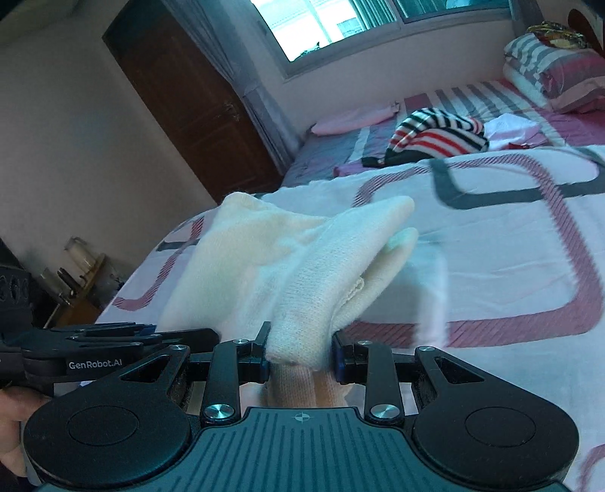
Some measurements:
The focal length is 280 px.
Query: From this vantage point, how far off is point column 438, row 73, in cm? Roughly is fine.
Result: 124 cm
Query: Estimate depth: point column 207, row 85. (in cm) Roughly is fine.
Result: 169 cm
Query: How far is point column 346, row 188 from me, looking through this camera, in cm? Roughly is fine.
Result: 37 cm
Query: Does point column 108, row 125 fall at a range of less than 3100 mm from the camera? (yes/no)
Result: yes
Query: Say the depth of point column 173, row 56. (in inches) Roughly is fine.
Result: 61 in
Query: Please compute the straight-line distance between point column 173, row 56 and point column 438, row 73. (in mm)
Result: 1827 mm
